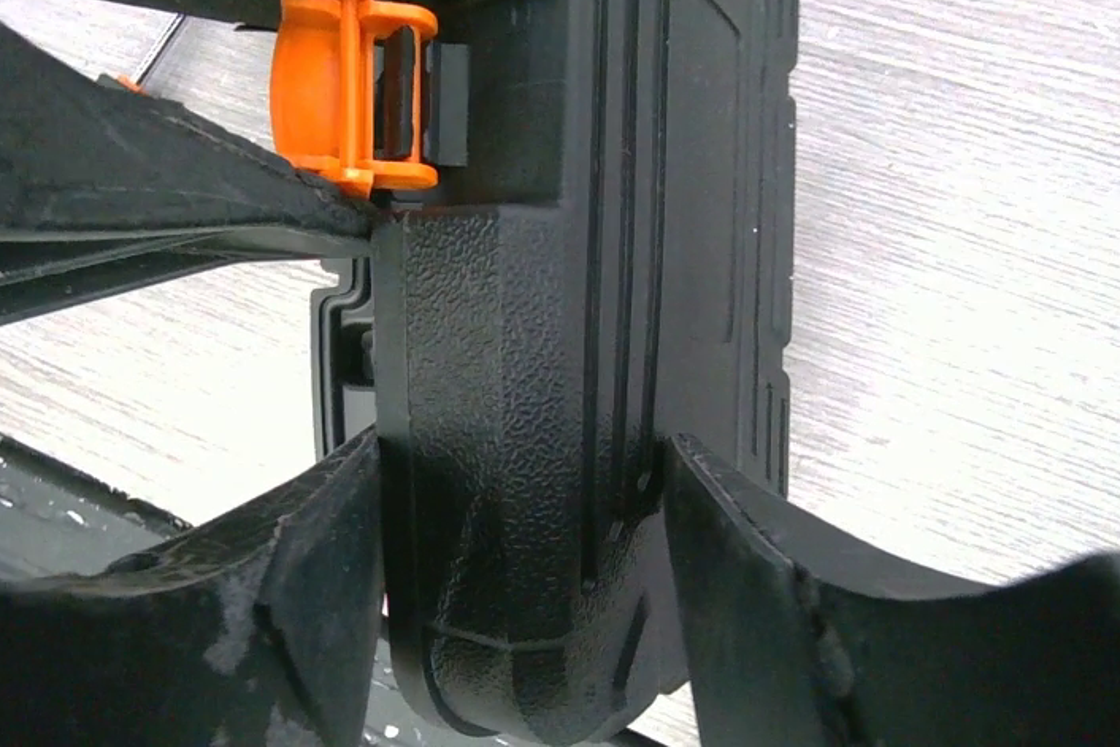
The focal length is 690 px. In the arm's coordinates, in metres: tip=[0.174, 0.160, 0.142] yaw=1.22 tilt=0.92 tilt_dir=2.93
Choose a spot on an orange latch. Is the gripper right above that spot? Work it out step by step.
Orange latch: at (333, 21)
Spot straight below the gripper: (532, 446)
Gap right in the image ≈ -0.025 m
Gap up in the image ≈ 0.074 m
Image right, in the arm's axes = (cos(yaw), sin(yaw)) = (cos(1.22), sin(1.22)) = (0.344, 0.939)
Image up, in the arm's axes = (-sin(yaw), cos(yaw)) = (-0.939, 0.344)
Move = gap right * image right + gap up * image up = -0.025 * (0.344, 0.939) + 0.074 * (-0.939, 0.344) = (-0.078, 0.002) m
New position = tip + move = (0.174, 0.160) + (-0.078, 0.002) = (0.096, 0.162) m
Distance to move = sqrt((-0.078)^2 + 0.002^2) = 0.078 m
Lined up (within 0.02 m)? 0.078 >= 0.02, so no
